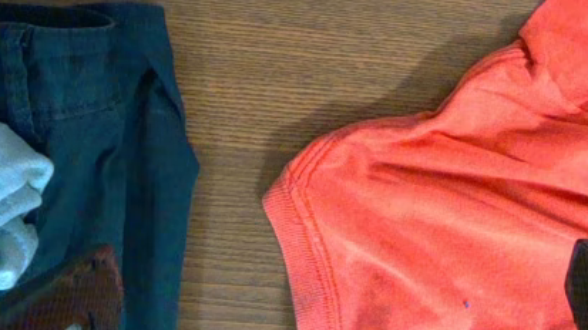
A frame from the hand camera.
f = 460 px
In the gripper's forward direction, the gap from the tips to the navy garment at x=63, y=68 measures 10cm.
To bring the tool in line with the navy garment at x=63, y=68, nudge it left.
